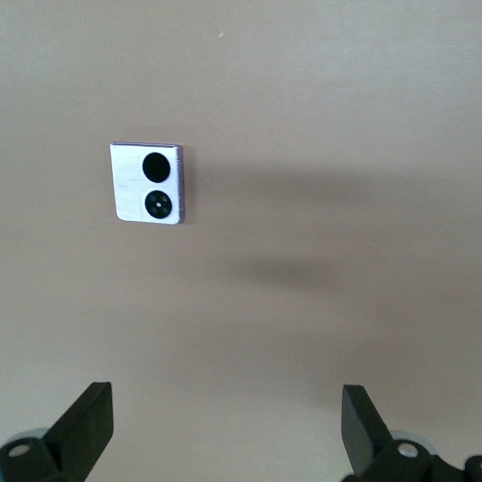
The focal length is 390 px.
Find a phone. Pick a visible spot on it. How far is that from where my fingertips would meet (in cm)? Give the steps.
Where the fingertips would meet: pixel (228, 392), depth ≈ 16.4 cm
Phone: pixel (150, 182), depth ≈ 40.7 cm
Forward = object depth - fingertip depth = 40.7 - 16.4 = 24.3 cm
Right of the fingertips ≈ -9.8 cm
Down from the fingertips ≈ -12.8 cm
Distance = √(forward² + right² + down²) = √(24.3² + (-9.8)² + (-12.8)²) = 29.2 cm
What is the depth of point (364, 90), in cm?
35.4
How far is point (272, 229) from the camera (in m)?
0.416
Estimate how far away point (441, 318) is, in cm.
41.5
